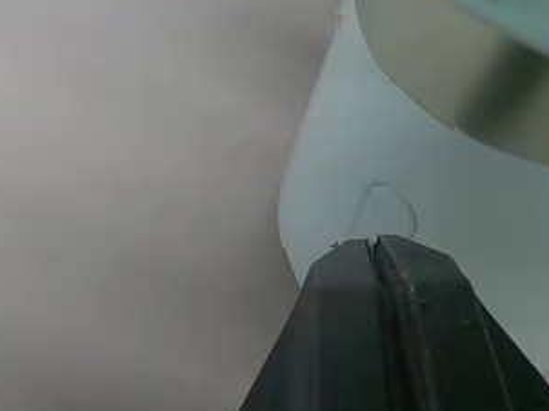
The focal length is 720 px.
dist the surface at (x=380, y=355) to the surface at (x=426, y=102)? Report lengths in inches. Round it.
2 in.
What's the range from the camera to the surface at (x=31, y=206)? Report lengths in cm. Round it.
16 cm.
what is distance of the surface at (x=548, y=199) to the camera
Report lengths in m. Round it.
0.10 m.
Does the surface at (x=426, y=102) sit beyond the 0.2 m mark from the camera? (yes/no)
No.
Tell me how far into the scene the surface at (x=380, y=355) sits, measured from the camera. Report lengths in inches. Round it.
3 in.
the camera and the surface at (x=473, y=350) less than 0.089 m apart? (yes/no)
Yes.
